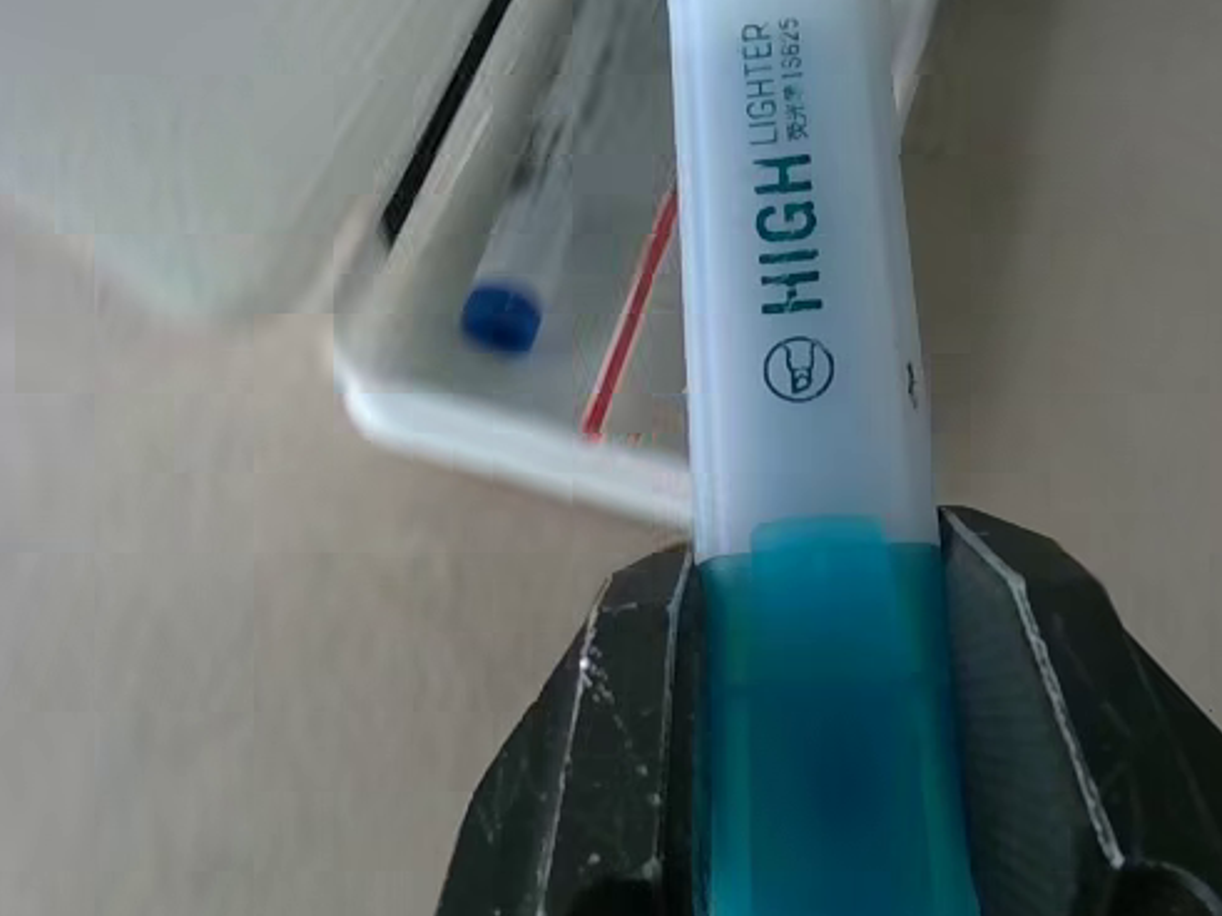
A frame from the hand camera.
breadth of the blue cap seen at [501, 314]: 0.014 metres.
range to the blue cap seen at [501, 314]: 0.176 metres.
